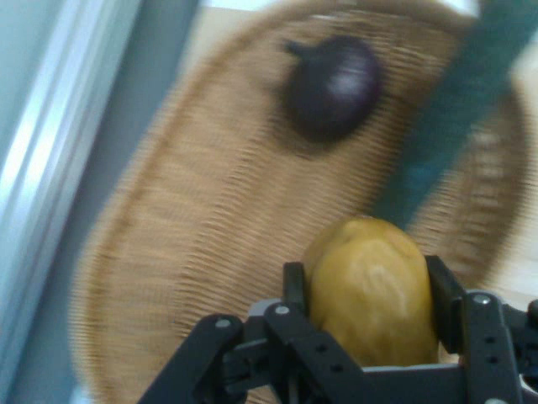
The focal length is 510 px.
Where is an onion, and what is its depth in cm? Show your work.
Pixel: (333, 83)
Opposite edges: (333, 37), (333, 140)
Size in the image = 140 - 37 = 103 px
Physical size ≈ 7.3 cm
Distance = focal length * physical size / size in the image = 510 * 7.3 / 103 = 36.1 cm
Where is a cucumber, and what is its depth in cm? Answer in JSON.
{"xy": [462, 119], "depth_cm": 30.2}
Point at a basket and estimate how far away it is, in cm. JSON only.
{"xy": [194, 252], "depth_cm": 41.6}
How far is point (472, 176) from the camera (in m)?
0.37
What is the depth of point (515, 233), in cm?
32.1
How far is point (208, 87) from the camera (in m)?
0.41
